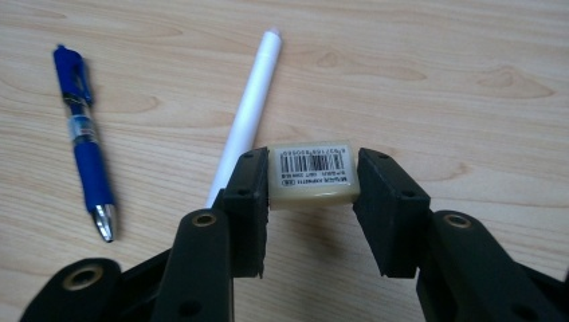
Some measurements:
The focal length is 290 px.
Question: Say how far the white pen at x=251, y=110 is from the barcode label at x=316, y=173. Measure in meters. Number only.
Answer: 0.074

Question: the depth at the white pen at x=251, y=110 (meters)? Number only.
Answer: 0.150

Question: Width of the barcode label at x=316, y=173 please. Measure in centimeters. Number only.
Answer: 1.3

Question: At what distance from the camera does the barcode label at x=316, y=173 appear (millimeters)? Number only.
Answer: 88

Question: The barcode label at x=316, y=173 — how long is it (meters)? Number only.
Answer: 0.023

